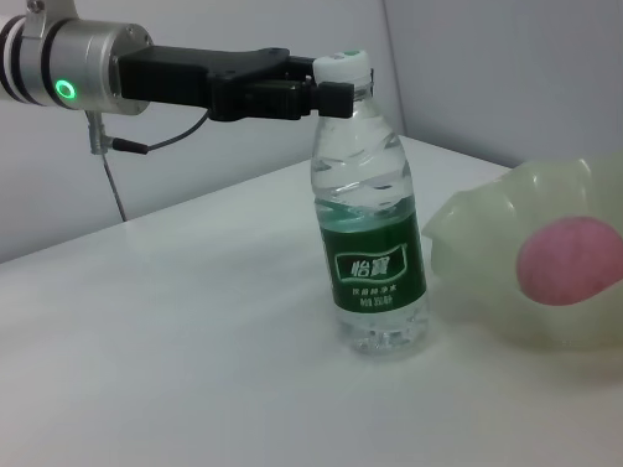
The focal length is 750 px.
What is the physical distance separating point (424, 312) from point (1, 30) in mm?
310

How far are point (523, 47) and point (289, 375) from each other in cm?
37.7

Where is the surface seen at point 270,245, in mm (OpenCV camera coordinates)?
(-37, 11, 685)

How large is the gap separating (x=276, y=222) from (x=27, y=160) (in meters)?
0.28

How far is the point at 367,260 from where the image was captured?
43.1 cm

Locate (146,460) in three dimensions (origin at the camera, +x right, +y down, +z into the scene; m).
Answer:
(-0.094, 0.129, 0.428)

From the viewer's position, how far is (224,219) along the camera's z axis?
2.537ft

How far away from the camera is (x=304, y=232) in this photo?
697mm

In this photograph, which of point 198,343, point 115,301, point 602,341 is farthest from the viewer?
point 115,301

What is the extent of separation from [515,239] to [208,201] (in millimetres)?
397

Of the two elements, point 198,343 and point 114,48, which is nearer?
point 114,48

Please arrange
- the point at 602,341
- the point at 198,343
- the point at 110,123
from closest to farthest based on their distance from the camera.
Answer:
the point at 602,341, the point at 198,343, the point at 110,123

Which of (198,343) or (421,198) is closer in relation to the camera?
(198,343)

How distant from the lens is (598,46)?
1.896 ft

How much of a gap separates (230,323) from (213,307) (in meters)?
0.04

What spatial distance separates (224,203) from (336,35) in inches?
9.76

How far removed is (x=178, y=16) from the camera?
808 millimetres

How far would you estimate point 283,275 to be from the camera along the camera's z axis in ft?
2.04

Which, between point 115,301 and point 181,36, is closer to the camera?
point 115,301

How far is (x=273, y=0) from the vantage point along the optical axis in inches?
33.29

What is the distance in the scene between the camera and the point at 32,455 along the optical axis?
0.46 m

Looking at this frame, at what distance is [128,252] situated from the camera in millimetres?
744

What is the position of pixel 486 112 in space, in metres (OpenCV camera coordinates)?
(0.177, -0.123, 0.764)
